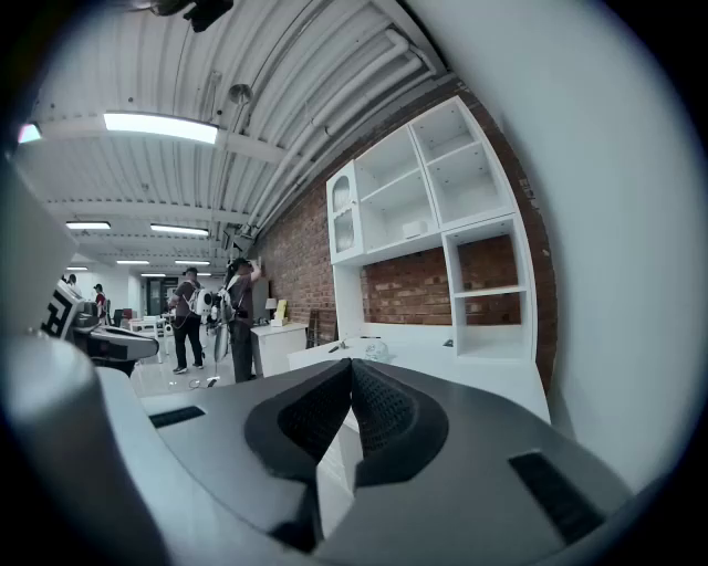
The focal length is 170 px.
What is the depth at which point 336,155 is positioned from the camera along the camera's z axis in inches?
63.19

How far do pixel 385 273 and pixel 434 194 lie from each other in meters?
0.659

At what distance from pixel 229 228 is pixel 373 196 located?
13.482ft

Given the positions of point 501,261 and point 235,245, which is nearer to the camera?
point 501,261

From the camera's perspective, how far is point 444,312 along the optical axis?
0.900 metres

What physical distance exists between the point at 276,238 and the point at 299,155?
5.064 feet

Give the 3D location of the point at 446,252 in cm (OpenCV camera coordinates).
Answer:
(36.5, -11.1, 60.8)

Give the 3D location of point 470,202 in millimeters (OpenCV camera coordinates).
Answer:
(597, -398, 708)

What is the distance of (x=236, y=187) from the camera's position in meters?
2.253

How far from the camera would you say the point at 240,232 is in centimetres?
327.6

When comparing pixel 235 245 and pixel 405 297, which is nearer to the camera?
pixel 405 297

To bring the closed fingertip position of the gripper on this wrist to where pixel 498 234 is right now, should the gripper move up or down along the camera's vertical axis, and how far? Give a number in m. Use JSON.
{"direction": "up", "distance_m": 0.259}

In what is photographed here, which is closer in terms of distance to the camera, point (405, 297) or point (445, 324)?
point (445, 324)

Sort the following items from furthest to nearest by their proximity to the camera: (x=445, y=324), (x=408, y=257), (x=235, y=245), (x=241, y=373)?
(x=235, y=245) → (x=241, y=373) → (x=408, y=257) → (x=445, y=324)

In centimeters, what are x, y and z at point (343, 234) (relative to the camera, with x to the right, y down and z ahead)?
(-6.6, -29.2, 104.2)

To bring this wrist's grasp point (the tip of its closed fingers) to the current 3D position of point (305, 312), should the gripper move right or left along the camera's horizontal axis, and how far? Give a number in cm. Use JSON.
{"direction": "left", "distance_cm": 59.1}

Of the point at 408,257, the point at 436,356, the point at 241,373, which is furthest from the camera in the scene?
the point at 241,373

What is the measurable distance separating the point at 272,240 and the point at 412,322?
2.870 metres

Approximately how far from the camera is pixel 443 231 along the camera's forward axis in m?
0.612

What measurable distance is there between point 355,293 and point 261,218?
8.282ft

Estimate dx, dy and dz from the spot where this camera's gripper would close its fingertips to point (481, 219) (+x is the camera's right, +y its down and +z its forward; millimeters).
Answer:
(472, -276, 396)

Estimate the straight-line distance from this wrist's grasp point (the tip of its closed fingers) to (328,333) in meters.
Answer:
1.691

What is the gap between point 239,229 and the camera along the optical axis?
3.456 m

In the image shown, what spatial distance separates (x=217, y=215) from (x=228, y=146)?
6.639 feet

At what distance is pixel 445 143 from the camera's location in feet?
2.477

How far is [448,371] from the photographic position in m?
0.481

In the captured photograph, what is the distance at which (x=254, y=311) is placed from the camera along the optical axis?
261.3 centimetres
